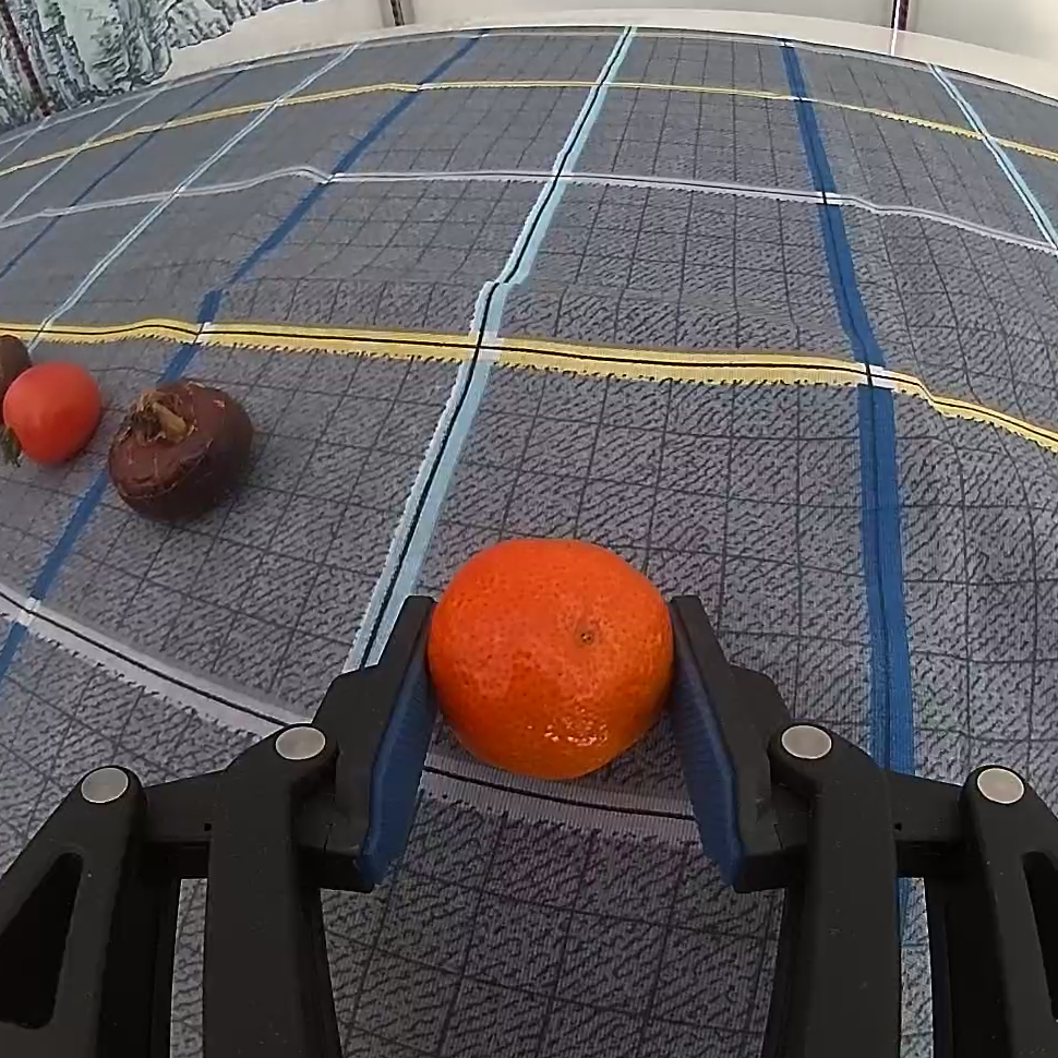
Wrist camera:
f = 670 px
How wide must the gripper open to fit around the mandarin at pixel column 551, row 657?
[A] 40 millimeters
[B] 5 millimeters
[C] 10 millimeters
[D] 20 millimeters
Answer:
A
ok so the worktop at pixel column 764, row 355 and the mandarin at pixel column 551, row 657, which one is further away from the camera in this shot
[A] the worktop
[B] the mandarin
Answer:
A
